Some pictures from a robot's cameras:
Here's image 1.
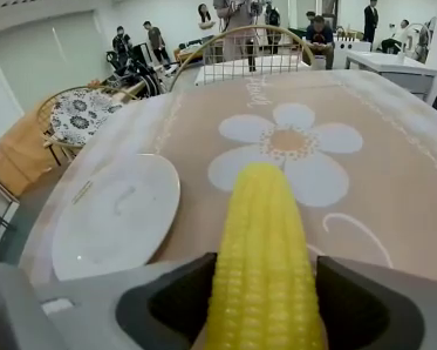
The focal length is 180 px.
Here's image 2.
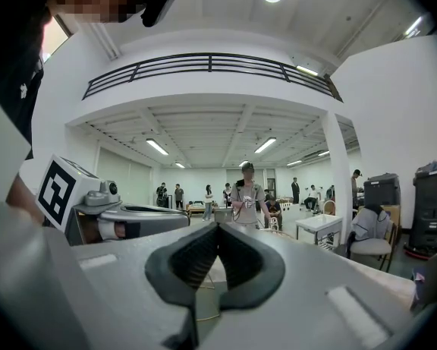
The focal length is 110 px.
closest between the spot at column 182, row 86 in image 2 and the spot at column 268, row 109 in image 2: the spot at column 182, row 86 in image 2
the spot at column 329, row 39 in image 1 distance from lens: 204.9 cm
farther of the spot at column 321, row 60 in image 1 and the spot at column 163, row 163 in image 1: the spot at column 321, row 60 in image 1
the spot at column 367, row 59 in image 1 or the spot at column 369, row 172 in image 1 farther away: the spot at column 367, row 59 in image 1
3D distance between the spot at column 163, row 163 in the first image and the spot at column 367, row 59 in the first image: 152.6 cm
